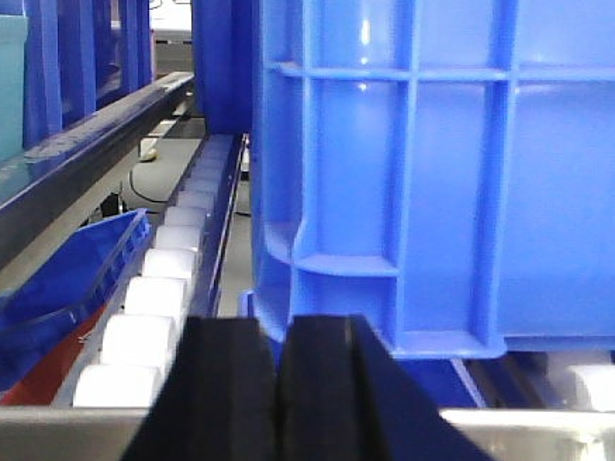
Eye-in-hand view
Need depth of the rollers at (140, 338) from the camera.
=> 27.5 cm
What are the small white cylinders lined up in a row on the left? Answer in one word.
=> Rollers
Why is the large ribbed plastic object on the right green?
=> It's blue, not green.
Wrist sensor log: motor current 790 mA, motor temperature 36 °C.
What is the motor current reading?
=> 790 mA
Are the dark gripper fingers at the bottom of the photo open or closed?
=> The gripper looks closed, with its two fingers almost touching.
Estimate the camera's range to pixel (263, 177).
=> 26.4 cm
